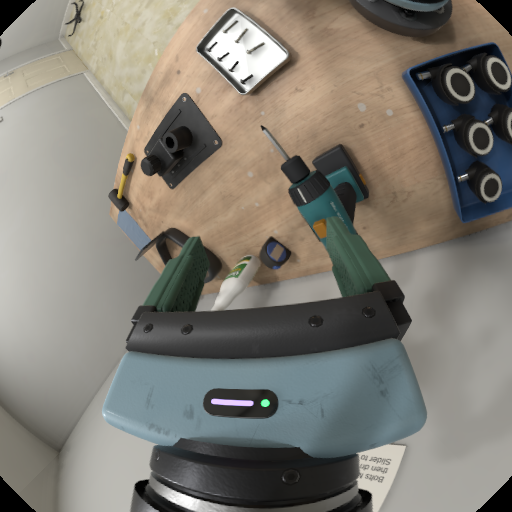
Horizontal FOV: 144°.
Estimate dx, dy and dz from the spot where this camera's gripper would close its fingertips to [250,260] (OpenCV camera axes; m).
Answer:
(-0.022, 0.023, 0.432)

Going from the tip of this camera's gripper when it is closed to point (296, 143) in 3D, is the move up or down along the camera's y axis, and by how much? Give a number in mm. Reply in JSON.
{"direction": "up", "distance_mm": 197}

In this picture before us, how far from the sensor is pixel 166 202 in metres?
0.631

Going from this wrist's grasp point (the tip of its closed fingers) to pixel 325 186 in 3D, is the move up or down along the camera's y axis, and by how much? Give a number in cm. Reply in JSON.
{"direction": "up", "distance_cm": 6.2}

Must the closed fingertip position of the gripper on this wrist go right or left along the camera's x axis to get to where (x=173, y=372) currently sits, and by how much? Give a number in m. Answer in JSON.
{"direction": "left", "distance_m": 0.031}

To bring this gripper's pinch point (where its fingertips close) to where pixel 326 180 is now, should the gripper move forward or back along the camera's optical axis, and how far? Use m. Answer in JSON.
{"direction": "forward", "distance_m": 0.047}

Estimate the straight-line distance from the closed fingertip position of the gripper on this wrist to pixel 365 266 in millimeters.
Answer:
82

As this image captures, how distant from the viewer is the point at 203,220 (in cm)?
60.5

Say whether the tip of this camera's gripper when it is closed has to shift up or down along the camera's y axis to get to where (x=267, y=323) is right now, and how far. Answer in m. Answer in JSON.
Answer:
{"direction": "down", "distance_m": 0.032}

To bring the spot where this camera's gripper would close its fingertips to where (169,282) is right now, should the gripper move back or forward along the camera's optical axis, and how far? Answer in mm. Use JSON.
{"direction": "back", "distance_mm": 45}

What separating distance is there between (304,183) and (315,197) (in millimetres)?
18

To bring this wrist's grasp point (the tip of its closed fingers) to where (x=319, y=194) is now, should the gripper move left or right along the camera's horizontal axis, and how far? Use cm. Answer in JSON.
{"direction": "right", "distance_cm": 5.9}

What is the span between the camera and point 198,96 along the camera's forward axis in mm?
331

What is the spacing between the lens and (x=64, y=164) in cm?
102.9

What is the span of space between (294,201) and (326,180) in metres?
0.043

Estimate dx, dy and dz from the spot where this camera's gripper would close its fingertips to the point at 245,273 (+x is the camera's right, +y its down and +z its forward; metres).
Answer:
(-0.035, 0.059, 0.403)

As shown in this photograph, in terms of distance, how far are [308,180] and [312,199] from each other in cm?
2.0

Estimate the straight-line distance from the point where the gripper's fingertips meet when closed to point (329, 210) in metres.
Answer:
0.094

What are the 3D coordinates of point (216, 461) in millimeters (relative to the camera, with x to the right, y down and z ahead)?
(-8, 41, 25)

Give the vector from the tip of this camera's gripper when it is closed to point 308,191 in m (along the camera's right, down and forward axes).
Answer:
(0.047, -0.055, 0.042)
